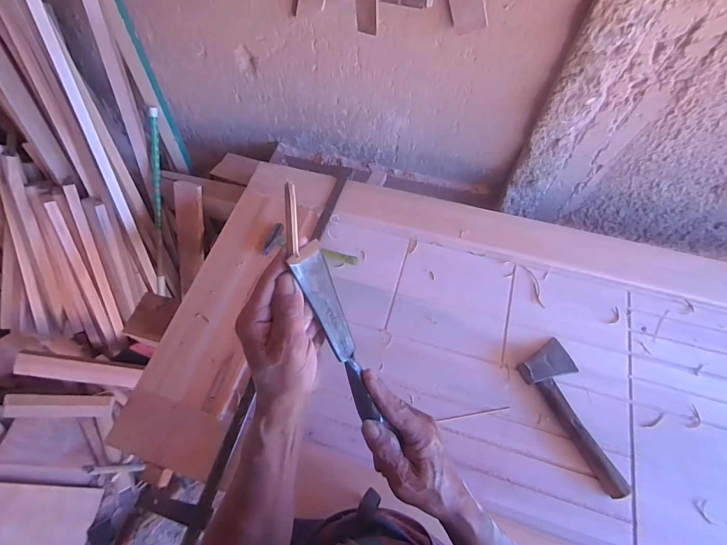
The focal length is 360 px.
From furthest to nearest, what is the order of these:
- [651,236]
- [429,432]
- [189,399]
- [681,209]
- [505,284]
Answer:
[651,236] → [681,209] → [505,284] → [189,399] → [429,432]

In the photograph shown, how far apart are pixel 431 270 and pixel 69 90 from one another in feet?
3.231

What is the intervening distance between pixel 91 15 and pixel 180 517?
107.2 centimetres

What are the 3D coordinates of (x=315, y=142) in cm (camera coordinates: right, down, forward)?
(-15.1, -41.3, 113.7)

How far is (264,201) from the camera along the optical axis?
0.970 meters

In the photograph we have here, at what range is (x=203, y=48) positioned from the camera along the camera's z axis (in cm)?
96.0

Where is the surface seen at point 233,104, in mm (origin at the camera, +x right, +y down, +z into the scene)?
(-397, -512, 1088)

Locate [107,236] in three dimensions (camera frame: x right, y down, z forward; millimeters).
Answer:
(-810, -114, 1128)

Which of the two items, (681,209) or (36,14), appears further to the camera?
(681,209)

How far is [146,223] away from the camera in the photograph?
113.7 cm

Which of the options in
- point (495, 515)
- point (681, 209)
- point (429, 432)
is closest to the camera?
point (429, 432)

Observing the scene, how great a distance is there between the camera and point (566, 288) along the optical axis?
83.2 centimetres

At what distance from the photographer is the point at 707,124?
76.4 cm

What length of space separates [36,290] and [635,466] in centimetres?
174.5

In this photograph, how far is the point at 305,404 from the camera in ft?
1.054

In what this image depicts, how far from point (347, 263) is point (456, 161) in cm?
46.3

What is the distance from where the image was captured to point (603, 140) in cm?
84.7

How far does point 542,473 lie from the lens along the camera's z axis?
0.674 metres

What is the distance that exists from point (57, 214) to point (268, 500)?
117.7 centimetres

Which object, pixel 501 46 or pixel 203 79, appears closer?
pixel 501 46

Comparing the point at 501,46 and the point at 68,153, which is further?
the point at 68,153

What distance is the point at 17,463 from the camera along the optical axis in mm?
1185

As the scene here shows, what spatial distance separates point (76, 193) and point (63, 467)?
0.944 metres
